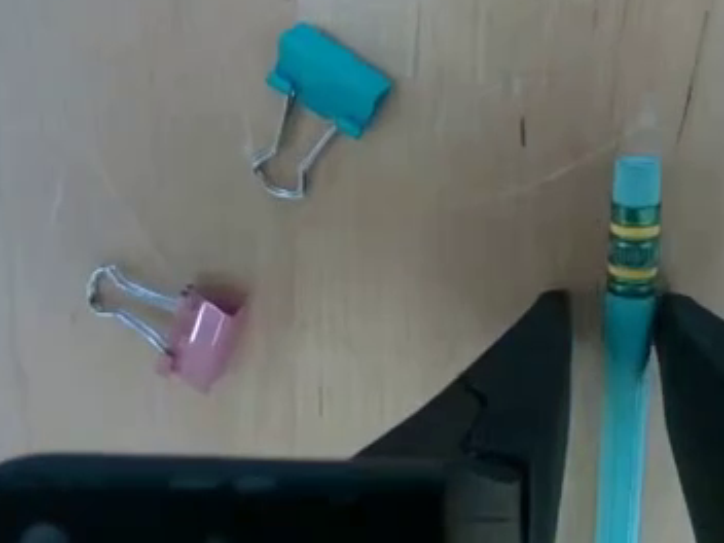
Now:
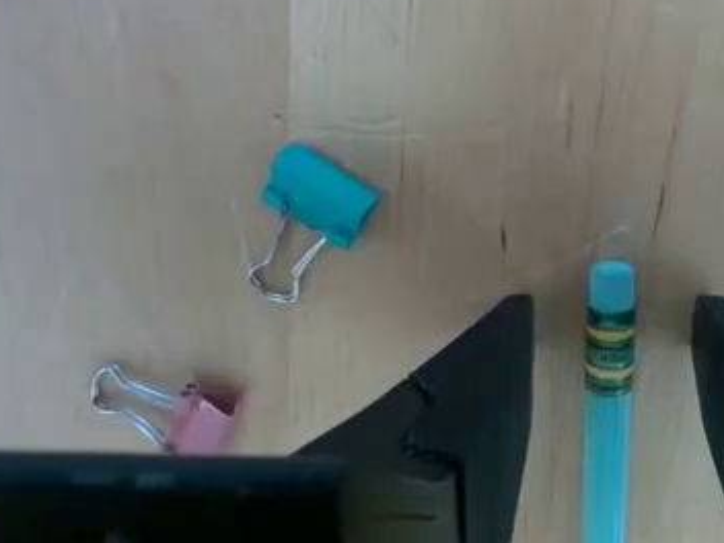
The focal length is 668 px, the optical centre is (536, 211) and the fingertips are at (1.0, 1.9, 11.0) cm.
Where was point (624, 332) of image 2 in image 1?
[649, 229]
